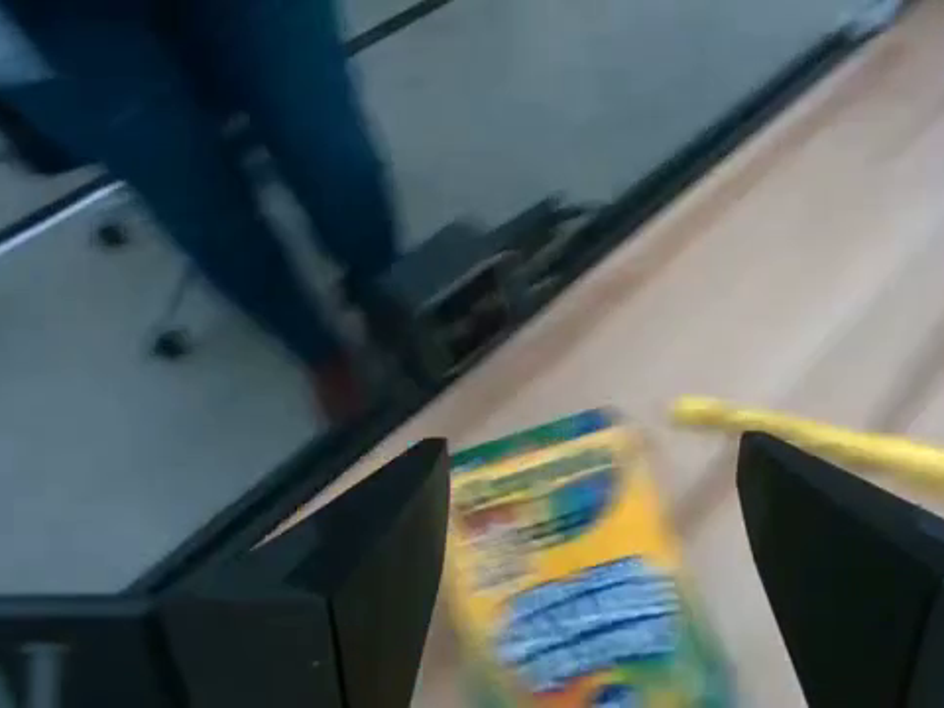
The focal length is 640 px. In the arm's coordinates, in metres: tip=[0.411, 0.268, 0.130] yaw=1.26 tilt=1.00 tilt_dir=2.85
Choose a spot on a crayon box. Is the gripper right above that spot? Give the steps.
Crayon box: pixel (565, 551)
Spot straight below the gripper: (568, 619)
Error right in the image ≈ 0.000 m
Error up in the image ≈ 0.020 m
Image right, in the arm's axes = (cos(yaw), sin(yaw)) = (cos(1.26), sin(1.26)) = (0.306, 0.952)
Image up, in the arm's axes = (-sin(yaw), cos(yaw)) = (-0.952, 0.306)
Move = error right · image right + error up · image up = 0.000 · (0.306, 0.952) + 0.020 · (-0.952, 0.306) = (-0.019, 0.006) m
New position = tip + move = (0.411, 0.268) + (-0.019, 0.006) = (0.392, 0.274) m
Distance to move = √((-0.019)² + 0.006²) = 0.01992 m
Lined up (within 0.02 m)? 0.01992 < 0.02, so yes
